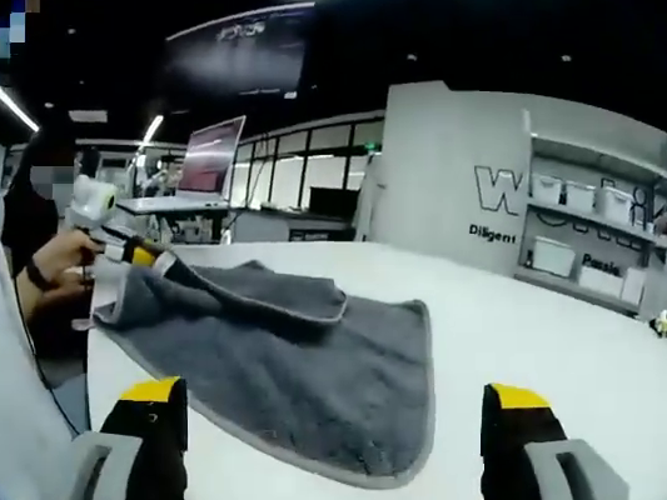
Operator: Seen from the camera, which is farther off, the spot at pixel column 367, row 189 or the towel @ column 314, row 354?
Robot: It's the spot at pixel column 367, row 189.
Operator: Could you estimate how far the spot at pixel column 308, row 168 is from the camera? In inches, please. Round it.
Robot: About 191 in from the camera.
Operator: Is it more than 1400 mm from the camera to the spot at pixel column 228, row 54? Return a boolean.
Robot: false
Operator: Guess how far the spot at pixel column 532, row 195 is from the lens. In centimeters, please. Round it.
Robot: Looks like 178 cm.
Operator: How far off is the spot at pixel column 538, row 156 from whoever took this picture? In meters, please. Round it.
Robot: About 1.98 m from the camera.
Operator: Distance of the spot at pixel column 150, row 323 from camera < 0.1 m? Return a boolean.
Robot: false
